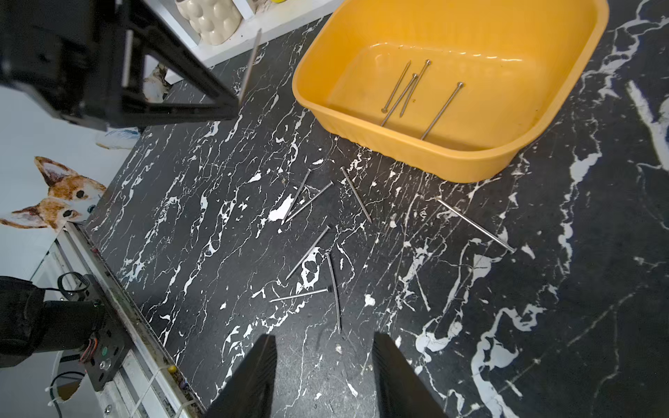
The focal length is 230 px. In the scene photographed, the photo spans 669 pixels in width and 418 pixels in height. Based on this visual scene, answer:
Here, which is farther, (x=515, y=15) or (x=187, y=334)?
(x=187, y=334)

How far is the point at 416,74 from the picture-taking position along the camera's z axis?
279 mm

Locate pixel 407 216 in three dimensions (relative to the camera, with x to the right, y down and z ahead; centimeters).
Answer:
(8.4, 0.5, 23.6)

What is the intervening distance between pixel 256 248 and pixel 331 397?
6.72 inches

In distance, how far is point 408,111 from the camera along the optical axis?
0.890ft

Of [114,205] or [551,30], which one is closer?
[551,30]

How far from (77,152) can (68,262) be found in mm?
235

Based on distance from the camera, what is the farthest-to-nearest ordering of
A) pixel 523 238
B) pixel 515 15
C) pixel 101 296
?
pixel 101 296 → pixel 515 15 → pixel 523 238

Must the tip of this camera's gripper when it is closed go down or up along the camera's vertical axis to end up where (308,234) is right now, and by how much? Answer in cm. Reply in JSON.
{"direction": "up", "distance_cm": 2.5}

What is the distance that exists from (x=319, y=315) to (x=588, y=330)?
8.04 inches

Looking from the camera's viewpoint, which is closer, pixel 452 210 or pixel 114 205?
pixel 452 210

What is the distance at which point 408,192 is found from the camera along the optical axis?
244mm

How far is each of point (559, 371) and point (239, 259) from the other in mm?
311

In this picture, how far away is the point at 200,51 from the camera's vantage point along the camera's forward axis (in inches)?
20.42

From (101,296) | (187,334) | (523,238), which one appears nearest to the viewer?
(523,238)

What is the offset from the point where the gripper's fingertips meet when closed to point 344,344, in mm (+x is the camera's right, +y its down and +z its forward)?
(18, 66, 126)

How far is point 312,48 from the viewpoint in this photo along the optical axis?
0.917 feet

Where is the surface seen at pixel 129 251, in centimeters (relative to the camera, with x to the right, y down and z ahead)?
(-34.0, 6.6, 41.1)

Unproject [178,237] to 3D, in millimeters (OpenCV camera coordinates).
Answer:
(-229, 38, 370)

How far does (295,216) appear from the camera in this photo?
0.959ft

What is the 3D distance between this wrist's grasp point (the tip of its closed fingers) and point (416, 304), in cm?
14.2

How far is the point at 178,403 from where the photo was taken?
0.888 feet

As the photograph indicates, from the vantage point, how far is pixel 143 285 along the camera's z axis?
36.7 cm

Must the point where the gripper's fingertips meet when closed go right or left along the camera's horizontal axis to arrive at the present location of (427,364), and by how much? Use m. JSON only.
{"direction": "right", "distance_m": 0.083}

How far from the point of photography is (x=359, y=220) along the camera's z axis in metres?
0.256

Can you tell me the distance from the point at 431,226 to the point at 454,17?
0.682 ft

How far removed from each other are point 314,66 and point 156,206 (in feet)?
1.172
